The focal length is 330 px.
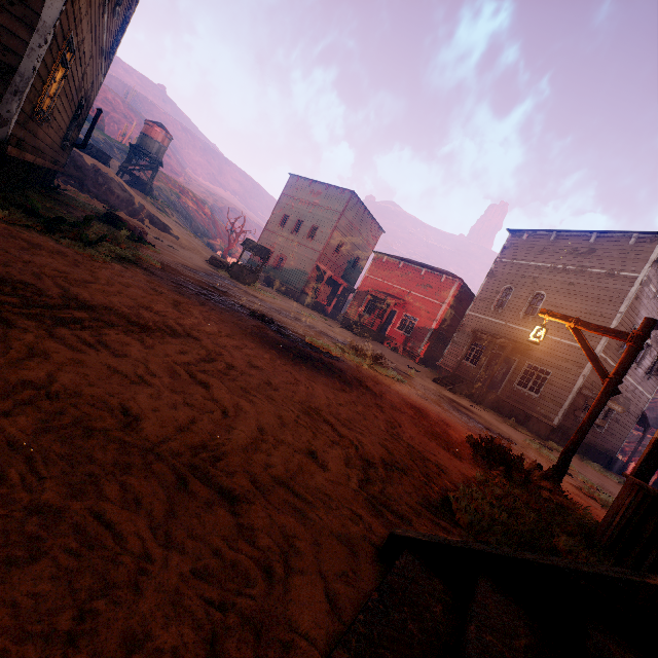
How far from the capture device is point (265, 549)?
1.53m

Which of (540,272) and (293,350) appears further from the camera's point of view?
(540,272)

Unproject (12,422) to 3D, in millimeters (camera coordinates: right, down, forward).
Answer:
(-1425, 420, 1483)

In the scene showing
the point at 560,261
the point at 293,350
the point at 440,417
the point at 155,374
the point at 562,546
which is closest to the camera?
the point at 155,374

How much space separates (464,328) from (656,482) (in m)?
12.8

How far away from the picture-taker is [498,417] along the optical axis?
53.7 ft

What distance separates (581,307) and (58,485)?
21.0m

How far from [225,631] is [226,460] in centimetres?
99

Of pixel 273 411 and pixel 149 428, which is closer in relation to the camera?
pixel 149 428

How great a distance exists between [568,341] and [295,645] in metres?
19.8

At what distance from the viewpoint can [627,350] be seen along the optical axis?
17.9 ft

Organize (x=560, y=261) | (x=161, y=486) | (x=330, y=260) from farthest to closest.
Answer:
(x=330, y=260) > (x=560, y=261) > (x=161, y=486)

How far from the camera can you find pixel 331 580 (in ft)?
5.12

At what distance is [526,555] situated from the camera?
1600 mm

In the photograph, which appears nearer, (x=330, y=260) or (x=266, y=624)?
(x=266, y=624)

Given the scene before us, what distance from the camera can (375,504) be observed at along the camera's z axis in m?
2.41

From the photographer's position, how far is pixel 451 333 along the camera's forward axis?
2659 cm

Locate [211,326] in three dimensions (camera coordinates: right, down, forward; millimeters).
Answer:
(-1828, -40, 5109)

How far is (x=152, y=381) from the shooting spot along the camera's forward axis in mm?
2502

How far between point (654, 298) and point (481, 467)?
18.1m

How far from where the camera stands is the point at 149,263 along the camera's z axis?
800 cm

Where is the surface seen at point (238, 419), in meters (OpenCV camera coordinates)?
(-0.73, 0.73, 2.64)

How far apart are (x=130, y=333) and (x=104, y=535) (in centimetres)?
238
